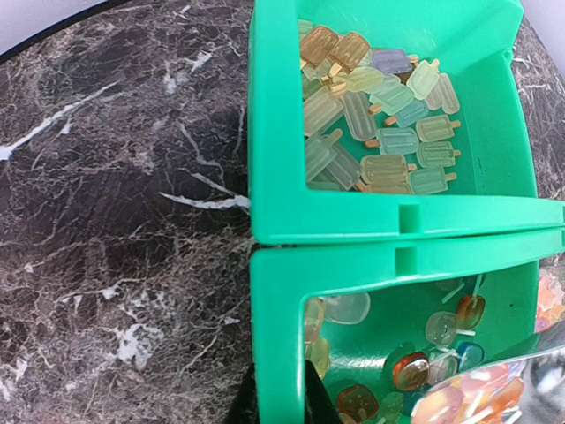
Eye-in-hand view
Would you say the spot at pixel (178, 295) sits under 26 centimetres away from the camera? yes
What is the distance between the camera and the spot at pixel (312, 314), in centimeters? around 12.6 centimetres
Which would the camera see as farther away: the spot at pixel (289, 108) or the spot at pixel (56, 97)? the spot at pixel (56, 97)
From where this photo was taken, how far away is the spot at pixel (196, 52), in centimeters? around 19.1 centimetres
What's the camera depth reading for the spot at pixel (216, 68), in centimeters? around 19.2 centimetres
